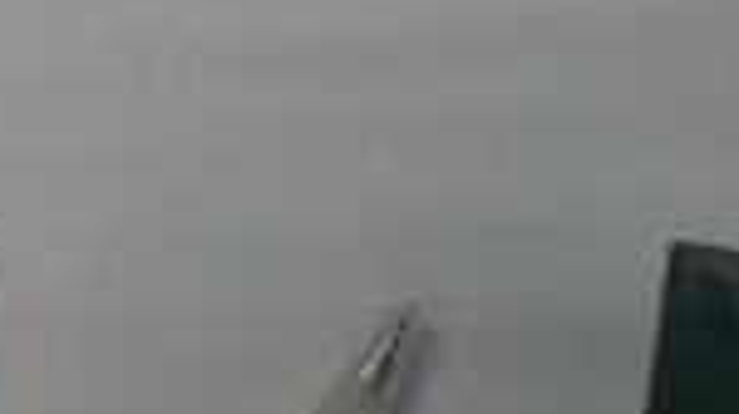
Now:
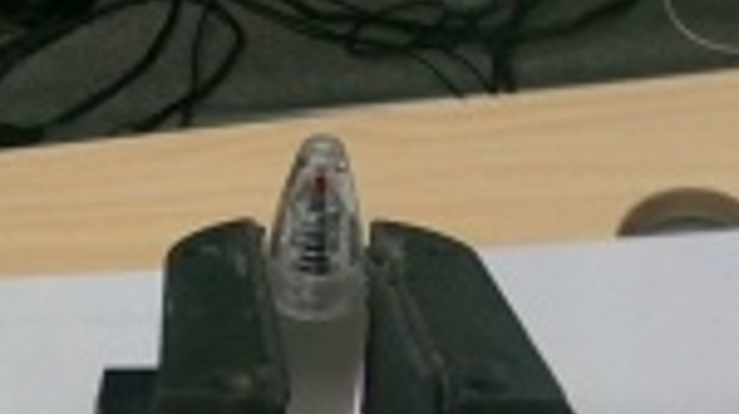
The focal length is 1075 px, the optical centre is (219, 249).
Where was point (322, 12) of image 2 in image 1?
out of view
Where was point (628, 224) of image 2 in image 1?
out of view
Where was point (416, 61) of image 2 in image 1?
out of view
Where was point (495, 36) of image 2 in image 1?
out of view
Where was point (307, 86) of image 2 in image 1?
out of view
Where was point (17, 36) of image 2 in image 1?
out of view
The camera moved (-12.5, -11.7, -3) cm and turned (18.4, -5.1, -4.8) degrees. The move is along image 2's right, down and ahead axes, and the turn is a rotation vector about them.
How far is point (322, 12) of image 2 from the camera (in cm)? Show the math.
Same point in image 1: out of view, so can't triangulate
Depth ≈ 151.1 cm
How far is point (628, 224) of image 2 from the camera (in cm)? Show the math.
Same point in image 1: out of view, so can't triangulate
Depth ≈ 39.8 cm
